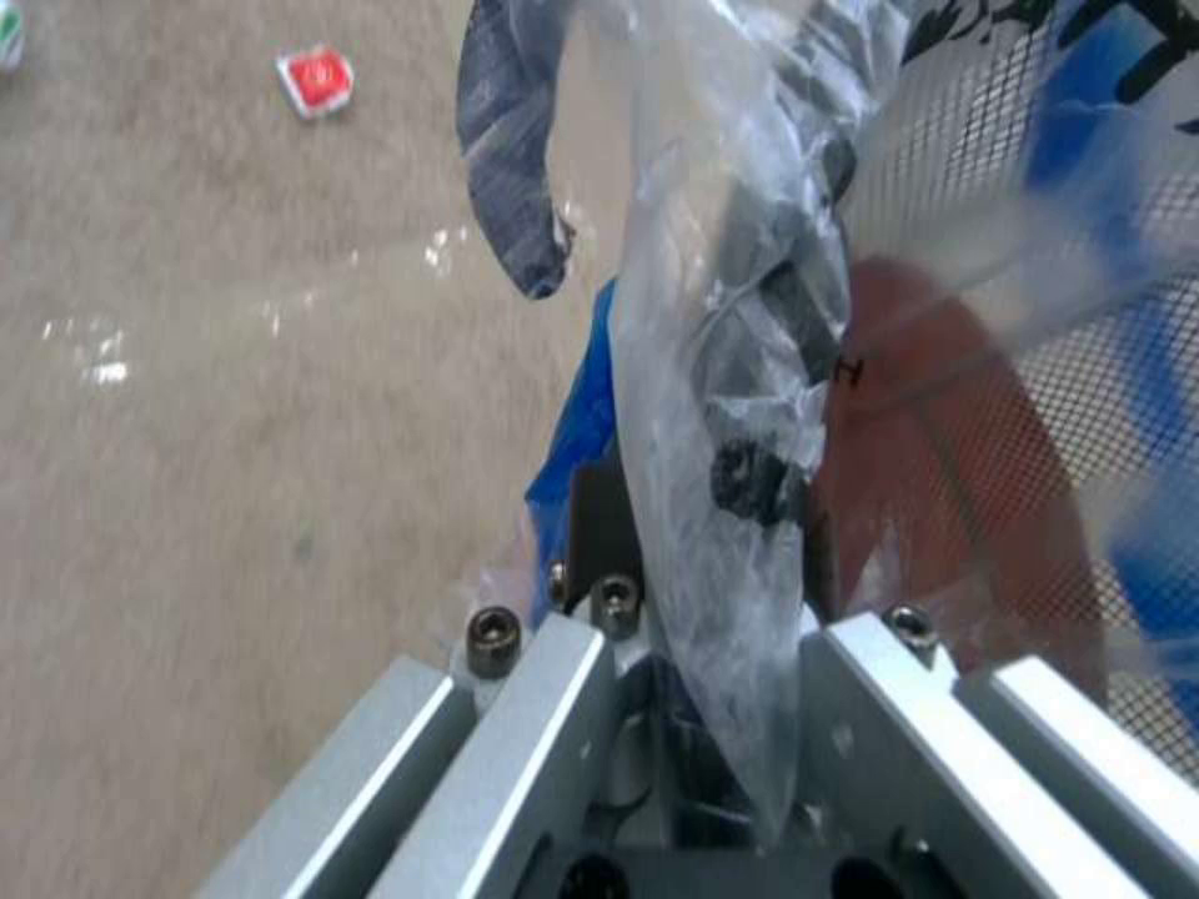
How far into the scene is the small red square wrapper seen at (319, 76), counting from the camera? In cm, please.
Approximately 48.1 centimeters.
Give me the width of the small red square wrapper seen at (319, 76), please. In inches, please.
Approximately 2.0 inches.
